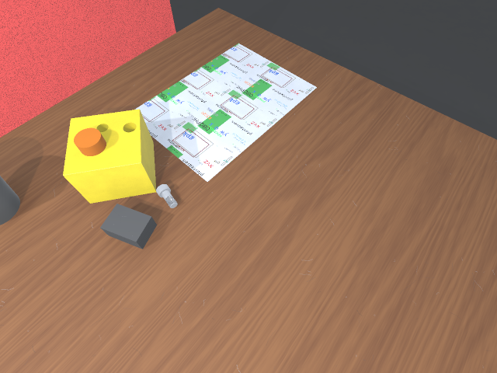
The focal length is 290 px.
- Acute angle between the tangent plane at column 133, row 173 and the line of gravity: 0°
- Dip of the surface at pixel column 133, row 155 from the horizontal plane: 0°
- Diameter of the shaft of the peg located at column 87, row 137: 0.033 metres
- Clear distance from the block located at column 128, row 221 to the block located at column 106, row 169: 0.025 metres
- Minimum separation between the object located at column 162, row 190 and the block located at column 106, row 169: 0.004 metres
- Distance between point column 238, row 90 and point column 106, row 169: 0.297 metres
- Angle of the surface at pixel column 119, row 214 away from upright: 90°
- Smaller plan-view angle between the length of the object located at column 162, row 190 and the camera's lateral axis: 52°
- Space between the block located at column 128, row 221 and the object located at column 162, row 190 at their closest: 0.029 metres
